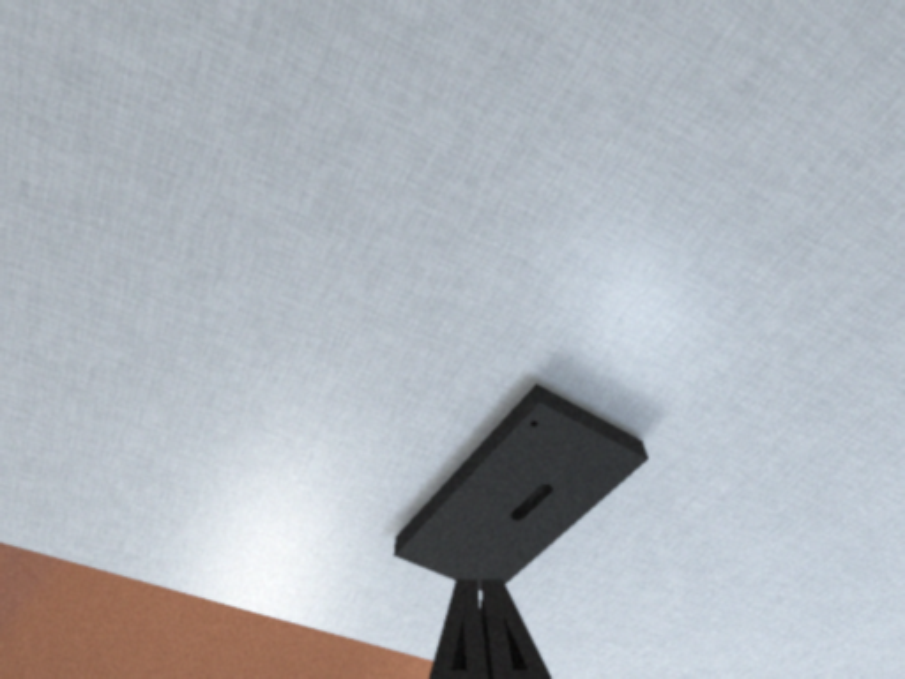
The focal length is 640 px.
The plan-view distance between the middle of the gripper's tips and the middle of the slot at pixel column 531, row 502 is 7.7 inches.
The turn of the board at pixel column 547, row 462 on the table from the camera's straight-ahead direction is 33°.
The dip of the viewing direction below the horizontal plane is 56°.
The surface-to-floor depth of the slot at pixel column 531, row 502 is 0.3 inches.
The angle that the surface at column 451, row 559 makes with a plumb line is 90°.
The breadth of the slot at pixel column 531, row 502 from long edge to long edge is 0.4 inches.
